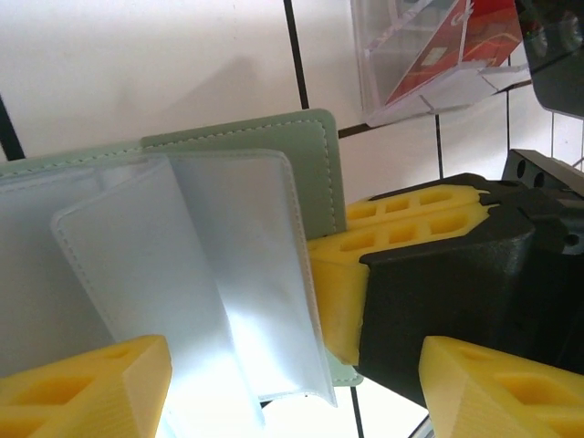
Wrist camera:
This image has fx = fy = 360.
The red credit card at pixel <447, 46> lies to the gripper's right.
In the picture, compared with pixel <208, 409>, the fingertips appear higher.
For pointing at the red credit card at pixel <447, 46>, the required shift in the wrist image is up.
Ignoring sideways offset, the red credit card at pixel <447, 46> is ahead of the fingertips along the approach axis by 9.0cm.
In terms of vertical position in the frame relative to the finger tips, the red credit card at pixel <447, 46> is further up.
